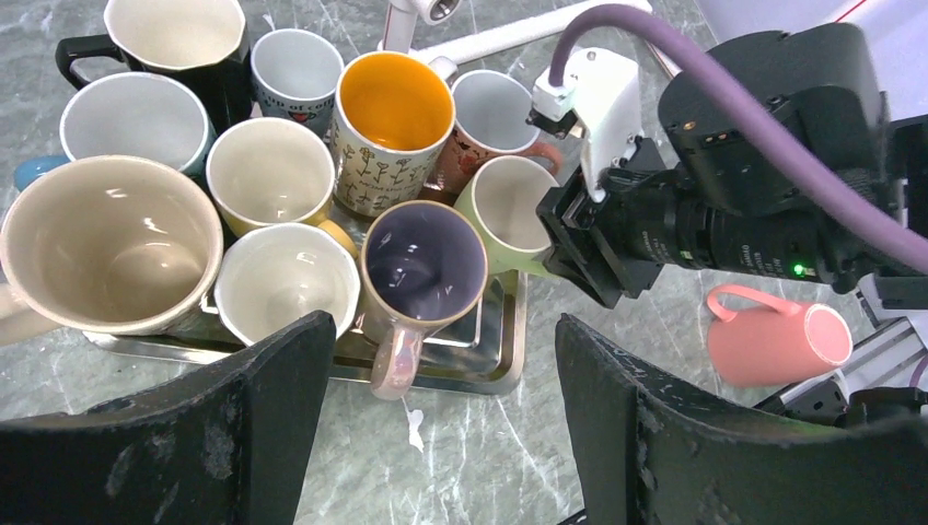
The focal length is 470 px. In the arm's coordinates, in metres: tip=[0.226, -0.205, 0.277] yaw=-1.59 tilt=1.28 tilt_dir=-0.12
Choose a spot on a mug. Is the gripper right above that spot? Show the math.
Mug: at (778, 343)
Going straight down, the gripper lands at: (347, 397)
Error right in the picture ~ 0.381 m
Error up in the picture ~ 0.057 m
Picture right, in the arm's axes = (cos(yaw), sin(yaw)) = (cos(-1.59), sin(-1.59)) = (-0.019, -1.000)
Picture up, in the arm's axes = (-sin(yaw), cos(yaw)) = (1.000, -0.019)
Move = error right * picture right + error up * picture up = 0.381 * (-0.019, -1.000) + 0.057 * (1.000, -0.019) = (0.050, -0.382) m
New position = tip + move = (0.226, -0.205) + (0.050, -0.382) = (0.276, -0.587) m
Length of the move = sqrt(0.050**2 + (-0.382)**2) = 0.385 m
Lined up (within 0.02 m)? 0.385 >= 0.02, so no
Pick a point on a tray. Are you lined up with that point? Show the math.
Tray: at (472, 363)
Going straight down, the gripper lands at: (347, 397)
Error right in the picture ~ 0.105 m
Error up in the picture ~ 0.034 m
Picture right, in the arm's axes = (cos(yaw), sin(yaw)) = (cos(-1.59), sin(-1.59)) = (-0.019, -1.000)
Picture up, in the arm's axes = (-sin(yaw), cos(yaw)) = (1.000, -0.019)
Move = error right * picture right + error up * picture up = 0.105 * (-0.019, -1.000) + 0.034 * (1.000, -0.019) = (0.032, -0.106) m
New position = tip + move = (0.226, -0.205) + (0.032, -0.106) = (0.258, -0.311) m
Length of the move = sqrt(0.032**2 + (-0.106)**2) = 0.111 m
Lined up (within 0.02 m)? 0.111 >= 0.02, so no
